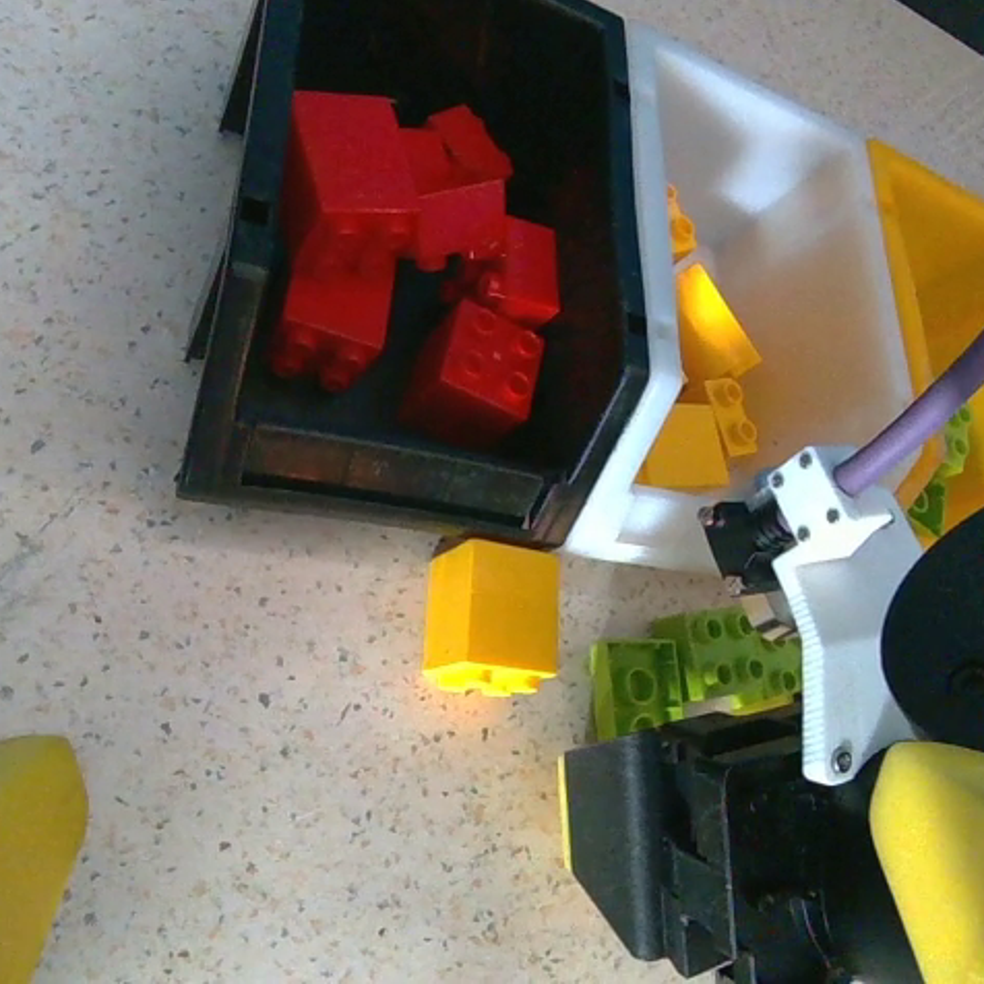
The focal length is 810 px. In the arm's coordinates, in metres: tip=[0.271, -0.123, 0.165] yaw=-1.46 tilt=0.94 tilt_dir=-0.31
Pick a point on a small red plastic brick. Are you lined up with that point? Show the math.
Small red plastic brick: at (476, 369)
Spot straight below the gripper: (209, 781)
Gap right in the picture ≈ 0.059 m
Gap up in the picture ≈ 0.122 m
Picture right, in the arm's axes = (cos(yaw), sin(yaw)) = (cos(-1.46), sin(-1.46)) = (0.111, -0.994)
Picture up, in the arm's axes = (-sin(yaw), cos(yaw)) = (0.994, 0.111)
Move = gap right × picture right + gap up × picture up = 0.059 × (0.111, -0.994) + 0.122 × (0.994, 0.111) = (0.128, -0.045) m
Goal = tip + move = (0.271, -0.123) + (0.128, -0.045) = (0.399, -0.168) m
Length of the move = √(0.128² + (-0.045)²) = 0.136 m
Lined up (within 0.02 m)? 0.136 ≥ 0.02, so no
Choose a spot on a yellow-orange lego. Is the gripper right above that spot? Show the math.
Yellow-orange lego: at (490, 631)
Spot straight below the gripper: (209, 781)
Gap right in the picture ≈ 0.070 m
Gap up in the picture ≈ 0.043 m
Picture right, in the arm's axes = (cos(yaw), sin(yaw)) = (cos(-1.46), sin(-1.46)) = (0.111, -0.994)
Picture up, in the arm's axes = (-sin(yaw), cos(yaw)) = (0.994, 0.111)
Move = gap right × picture right + gap up × picture up = 0.070 × (0.111, -0.994) + 0.043 × (0.994, 0.111) = (0.051, -0.065) m
Goal = tip + move = (0.271, -0.123) + (0.051, -0.065) = (0.322, -0.188) m
Length of the move = √(0.051² + (-0.065)²) = 0.083 m
Lined up (within 0.02 m)? 0.083 ≥ 0.02, so no
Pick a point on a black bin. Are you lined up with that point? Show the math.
Black bin: at (532, 58)
Spot straight below the gripper: (209, 781)
Gap right in the picture ≈ 0.070 m
Gap up in the picture ≈ 0.240 m
Picture right, in the arm's axes = (cos(yaw), sin(yaw)) = (cos(-1.46), sin(-1.46)) = (0.111, -0.994)
Picture up, in the arm's axes = (-sin(yaw), cos(yaw)) = (0.994, 0.111)
Move = gap right × picture right + gap up × picture up = 0.070 × (0.111, -0.994) + 0.240 × (0.994, 0.111) = (0.246, -0.043) m
Goal = tip + move = (0.271, -0.123) + (0.246, -0.043) = (0.517, -0.166) m
Length of the move = √(0.246² + (-0.043)²) = 0.250 m
Lined up (within 0.02 m)? 0.250 ≥ 0.02, so no
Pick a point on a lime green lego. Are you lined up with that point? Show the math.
Lime green lego: at (637, 672)
Spot straight below the gripper: (209, 781)
Gap right in the picture ≈ 0.141 m
Gap up in the picture ≈ 0.038 m
Picture right, in the arm's axes = (cos(yaw), sin(yaw)) = (cos(-1.46), sin(-1.46)) = (0.111, -0.994)
Picture up, in the arm's axes = (-sin(yaw), cos(yaw)) = (0.994, 0.111)
Move = gap right × picture right + gap up × picture up = 0.141 × (0.111, -0.994) + 0.038 × (0.994, 0.111) = (0.053, -0.136) m
Goal = tip + move = (0.271, -0.123) + (0.053, -0.136) = (0.324, -0.259) m
Length of the move = √(0.053² + (-0.136)²) = 0.146 m
Lined up (within 0.02 m)? 0.146 ≥ 0.02, so no
